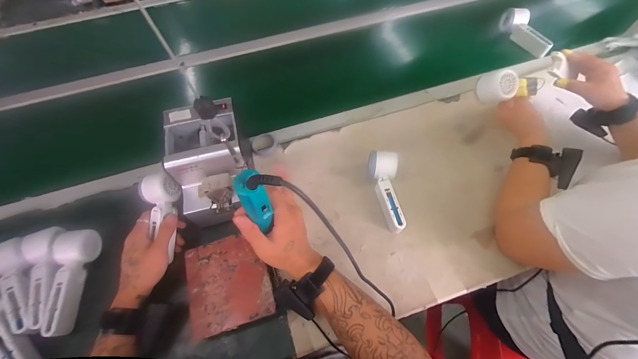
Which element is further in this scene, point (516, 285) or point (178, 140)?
point (516, 285)

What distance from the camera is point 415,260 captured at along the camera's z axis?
0.493m

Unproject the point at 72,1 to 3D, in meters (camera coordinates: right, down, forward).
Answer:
(-0.689, -0.498, 0.778)

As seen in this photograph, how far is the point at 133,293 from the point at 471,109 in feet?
2.450

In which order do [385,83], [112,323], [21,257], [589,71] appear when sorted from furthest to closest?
[385,83] → [589,71] → [21,257] → [112,323]

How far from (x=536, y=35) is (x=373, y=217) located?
0.656 meters

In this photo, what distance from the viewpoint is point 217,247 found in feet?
1.575

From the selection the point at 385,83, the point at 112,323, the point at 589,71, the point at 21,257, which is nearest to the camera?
the point at 112,323

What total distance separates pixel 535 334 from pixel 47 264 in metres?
0.860

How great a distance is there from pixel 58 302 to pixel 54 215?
169mm

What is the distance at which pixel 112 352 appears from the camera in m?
0.385

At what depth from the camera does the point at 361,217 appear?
540 mm

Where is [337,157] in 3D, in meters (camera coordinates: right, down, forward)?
(0.040, -0.048, 0.602)

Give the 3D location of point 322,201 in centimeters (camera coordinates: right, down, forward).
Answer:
(0.6, 4.3, 55.9)

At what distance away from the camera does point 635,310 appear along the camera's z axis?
373 millimetres

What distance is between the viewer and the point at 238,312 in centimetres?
42.9

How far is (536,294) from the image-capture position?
1.703 feet

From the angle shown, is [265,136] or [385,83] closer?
[265,136]

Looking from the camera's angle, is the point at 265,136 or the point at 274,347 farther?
the point at 265,136

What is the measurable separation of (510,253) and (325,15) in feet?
3.772

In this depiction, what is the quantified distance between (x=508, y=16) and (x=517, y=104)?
0.414 m

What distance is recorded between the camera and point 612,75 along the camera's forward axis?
49.1cm

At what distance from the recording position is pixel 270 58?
0.667 m
